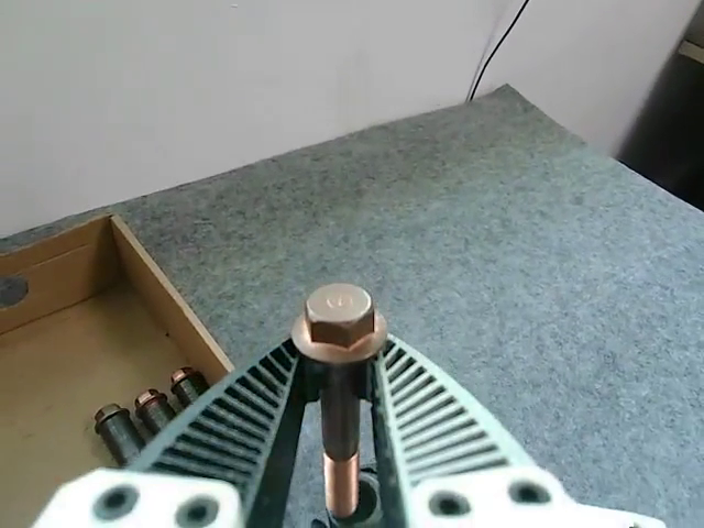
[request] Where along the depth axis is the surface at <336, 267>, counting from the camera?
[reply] 40.8 cm.
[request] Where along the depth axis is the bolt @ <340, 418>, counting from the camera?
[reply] 10.8 cm.
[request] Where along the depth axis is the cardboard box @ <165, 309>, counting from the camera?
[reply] 31.5 cm.
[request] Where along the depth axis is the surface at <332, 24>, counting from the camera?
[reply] 44.2 cm.
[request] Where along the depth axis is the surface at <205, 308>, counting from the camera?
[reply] 36.5 cm.
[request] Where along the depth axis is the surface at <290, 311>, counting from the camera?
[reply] 37.1 cm.
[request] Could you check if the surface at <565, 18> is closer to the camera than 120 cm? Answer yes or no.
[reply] Yes.
